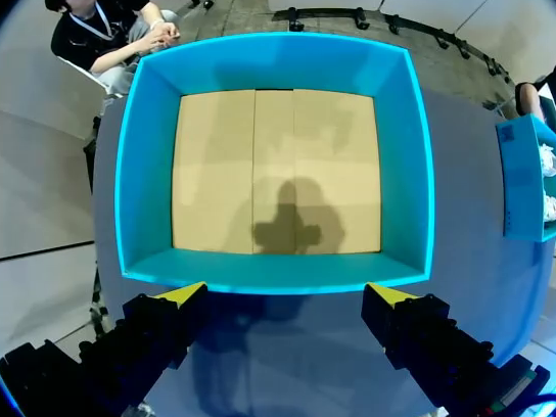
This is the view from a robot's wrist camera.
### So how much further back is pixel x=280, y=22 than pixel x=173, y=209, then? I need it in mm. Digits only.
747

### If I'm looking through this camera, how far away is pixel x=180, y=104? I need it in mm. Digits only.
340

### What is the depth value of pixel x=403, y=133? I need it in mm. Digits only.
245

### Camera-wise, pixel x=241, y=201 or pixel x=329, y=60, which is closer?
pixel x=329, y=60

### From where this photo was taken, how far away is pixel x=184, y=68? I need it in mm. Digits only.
257

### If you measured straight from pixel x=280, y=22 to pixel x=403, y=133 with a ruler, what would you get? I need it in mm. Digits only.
1465

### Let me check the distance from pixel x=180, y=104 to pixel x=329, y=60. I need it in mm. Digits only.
271

